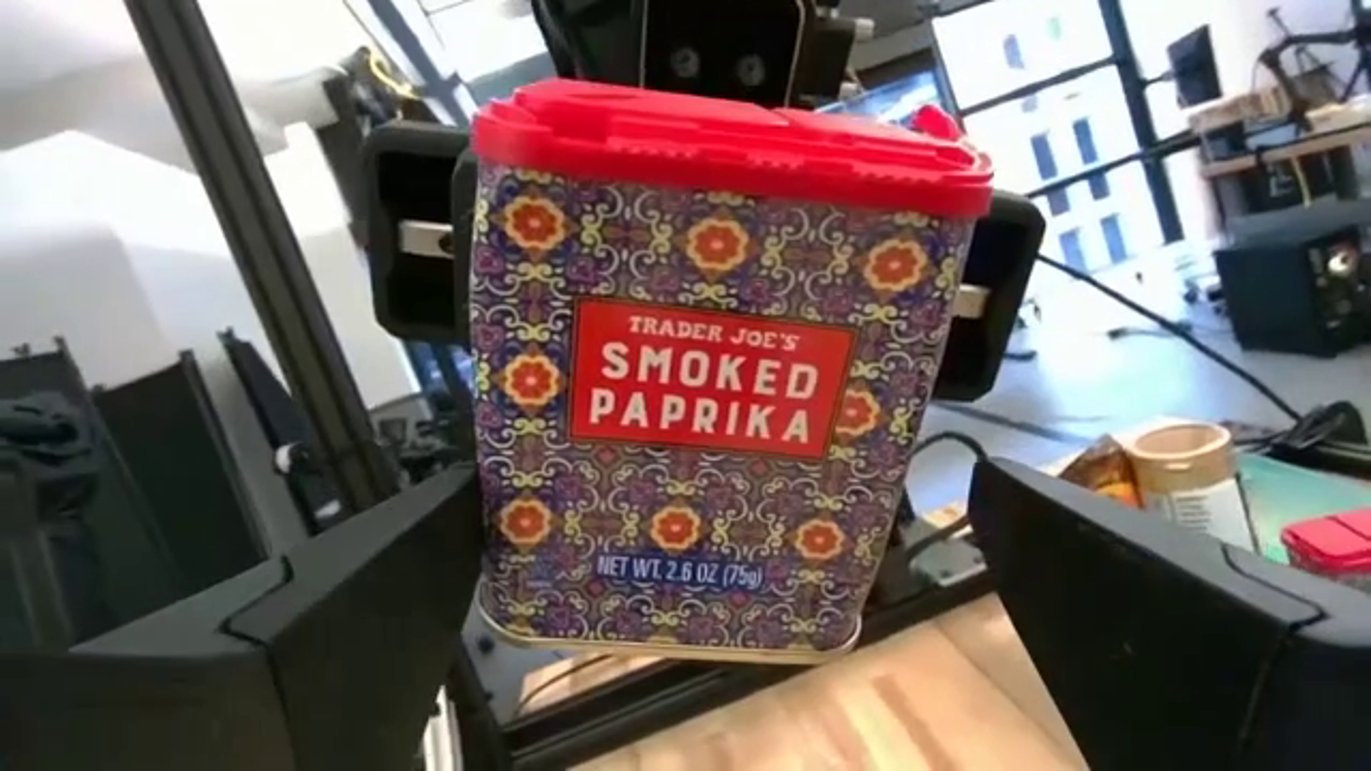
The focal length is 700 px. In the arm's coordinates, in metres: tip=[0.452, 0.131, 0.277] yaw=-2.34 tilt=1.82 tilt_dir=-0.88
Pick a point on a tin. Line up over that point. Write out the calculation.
Tin: at (718, 365)
Where the gripper would land: (784, 584)
Offset right in the picture: about 0.004 m
Offset up in the picture: about -0.020 m, ignoring height (the point only appears above the landing spot because of the viewpoint)
Picture right, in the arm's axes = (cos(yaw), sin(yaw)) = (cos(-2.34), sin(-2.34)) = (-0.696, -0.718)
Picture up, in the arm's axes = (-sin(yaw), cos(yaw)) = (0.718, -0.696)
Move = offset right * picture right + offset up * picture up = 0.004 * (-0.696, -0.718) + (-0.020) * (0.718, -0.696) = (-0.017, 0.011) m
New position = tip + move = (0.452, 0.131) + (-0.017, 0.011) = (0.435, 0.142) m
Distance to move = sqrt((-0.017)^2 + 0.011^2) = 0.02025 m
Lined up before moving (within 0.02 m)? 0.02025 >= 0.02, so no
